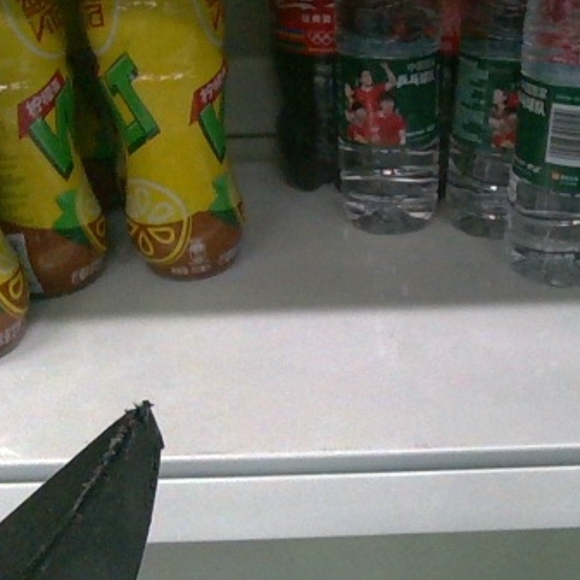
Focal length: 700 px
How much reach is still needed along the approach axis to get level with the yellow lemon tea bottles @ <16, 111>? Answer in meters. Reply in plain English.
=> Along the gripper's pointing direction, the yellow lemon tea bottles @ <16, 111> lie ahead of the fingertips by 0.247 m.
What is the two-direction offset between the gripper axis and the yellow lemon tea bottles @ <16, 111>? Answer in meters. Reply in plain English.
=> The alignment correction needed for the yellow lemon tea bottles @ <16, 111> in the end effector's frame is 0.177 m to the left and 0.024 m down.
